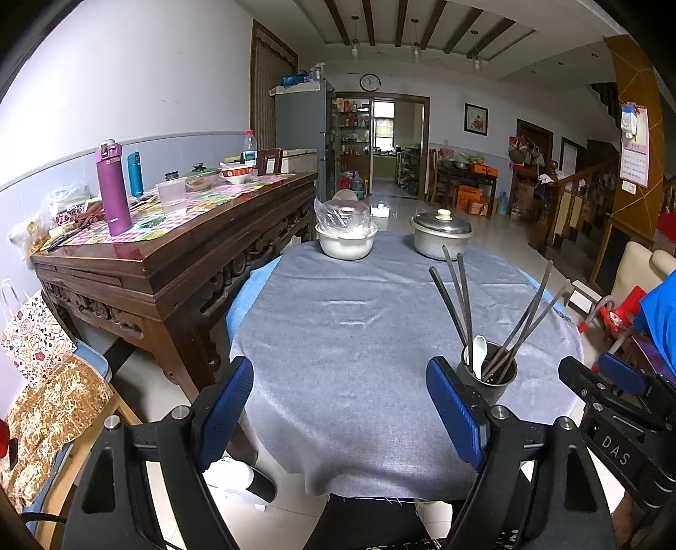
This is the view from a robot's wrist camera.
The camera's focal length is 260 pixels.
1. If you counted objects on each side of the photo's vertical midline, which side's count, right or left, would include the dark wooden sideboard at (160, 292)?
Left
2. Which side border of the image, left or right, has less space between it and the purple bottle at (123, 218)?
Left
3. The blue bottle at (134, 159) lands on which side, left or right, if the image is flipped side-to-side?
Right
